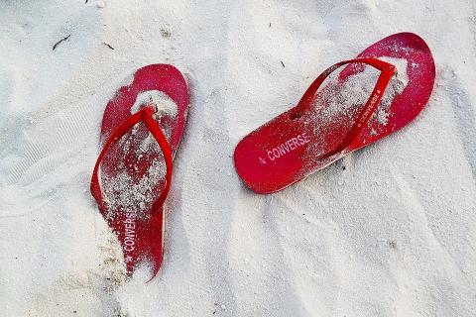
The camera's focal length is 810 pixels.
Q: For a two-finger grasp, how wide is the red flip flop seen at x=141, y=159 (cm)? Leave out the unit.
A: 8.4
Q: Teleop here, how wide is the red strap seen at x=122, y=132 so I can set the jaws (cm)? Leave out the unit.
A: 7.9
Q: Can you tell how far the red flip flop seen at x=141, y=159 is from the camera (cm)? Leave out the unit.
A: 94.5
